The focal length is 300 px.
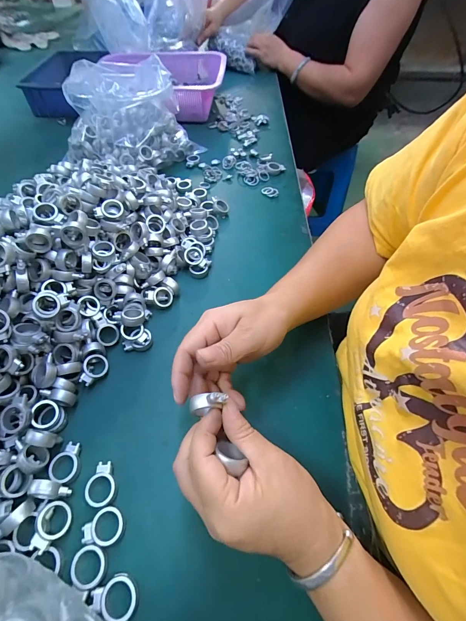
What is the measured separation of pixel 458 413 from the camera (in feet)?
0.607

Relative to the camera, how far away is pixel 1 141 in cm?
60.3

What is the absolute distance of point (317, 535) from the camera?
19.6cm

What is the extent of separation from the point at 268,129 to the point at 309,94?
0.225 m

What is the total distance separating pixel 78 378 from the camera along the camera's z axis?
1.001ft

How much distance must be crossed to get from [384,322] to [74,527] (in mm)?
298

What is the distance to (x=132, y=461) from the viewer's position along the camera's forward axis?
0.904 feet

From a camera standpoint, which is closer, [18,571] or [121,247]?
[18,571]

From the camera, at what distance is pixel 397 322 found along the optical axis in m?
0.235

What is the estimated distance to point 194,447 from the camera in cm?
20.9

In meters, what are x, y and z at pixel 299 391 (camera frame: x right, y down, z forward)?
(0.066, 0.083, 0.331)

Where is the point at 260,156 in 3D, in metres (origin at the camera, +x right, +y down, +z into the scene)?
(0.046, -0.295, 0.567)

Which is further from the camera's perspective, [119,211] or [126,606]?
[119,211]

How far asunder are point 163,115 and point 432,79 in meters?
2.393

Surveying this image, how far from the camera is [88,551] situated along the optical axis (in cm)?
23.3

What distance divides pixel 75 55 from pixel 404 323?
974 millimetres

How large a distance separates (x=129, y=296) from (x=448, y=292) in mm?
296

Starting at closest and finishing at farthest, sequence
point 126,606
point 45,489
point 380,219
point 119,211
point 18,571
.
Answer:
1. point 18,571
2. point 126,606
3. point 45,489
4. point 380,219
5. point 119,211

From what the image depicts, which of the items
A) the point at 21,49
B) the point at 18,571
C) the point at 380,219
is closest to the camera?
the point at 18,571

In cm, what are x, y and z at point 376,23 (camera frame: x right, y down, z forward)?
(29.8, -61.4, 65.3)

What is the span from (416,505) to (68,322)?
325 mm

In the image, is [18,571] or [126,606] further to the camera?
[126,606]

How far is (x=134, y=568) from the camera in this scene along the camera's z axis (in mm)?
233
